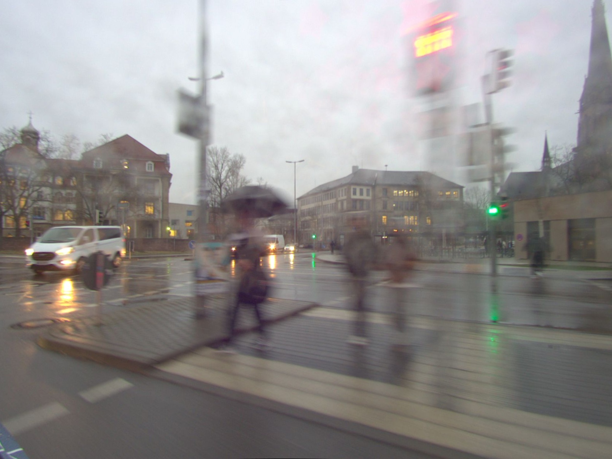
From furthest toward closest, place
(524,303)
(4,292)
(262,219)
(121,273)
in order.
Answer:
1. (524,303)
2. (121,273)
3. (4,292)
4. (262,219)

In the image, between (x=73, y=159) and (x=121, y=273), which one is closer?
(x=121, y=273)

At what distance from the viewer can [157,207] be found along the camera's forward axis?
251 feet

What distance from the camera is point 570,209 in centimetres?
2739

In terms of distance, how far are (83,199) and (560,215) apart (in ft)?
236

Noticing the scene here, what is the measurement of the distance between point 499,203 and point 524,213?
15615 mm

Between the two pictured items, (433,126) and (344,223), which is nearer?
(433,126)

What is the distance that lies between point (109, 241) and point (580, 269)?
22394mm

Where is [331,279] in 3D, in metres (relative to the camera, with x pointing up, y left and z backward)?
(-0.69, -0.36, -5.44)

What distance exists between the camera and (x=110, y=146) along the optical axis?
61.0m

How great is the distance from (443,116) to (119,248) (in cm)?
1835

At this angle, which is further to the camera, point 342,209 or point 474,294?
point 474,294

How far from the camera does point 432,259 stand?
5005mm

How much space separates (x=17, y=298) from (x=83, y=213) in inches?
2686

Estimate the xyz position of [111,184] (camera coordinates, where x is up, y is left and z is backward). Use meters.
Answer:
(7.20, 32.51, -61.96)

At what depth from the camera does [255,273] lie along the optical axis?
15.9 ft

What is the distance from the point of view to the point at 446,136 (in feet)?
11.1

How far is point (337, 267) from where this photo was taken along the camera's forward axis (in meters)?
5.66

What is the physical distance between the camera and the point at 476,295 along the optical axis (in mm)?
5943

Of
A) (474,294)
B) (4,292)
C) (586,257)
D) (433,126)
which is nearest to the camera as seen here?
(433,126)

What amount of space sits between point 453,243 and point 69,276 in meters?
16.0

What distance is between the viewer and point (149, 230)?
76.1 m

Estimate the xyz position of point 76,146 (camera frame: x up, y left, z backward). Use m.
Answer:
(13.11, 37.19, -59.85)
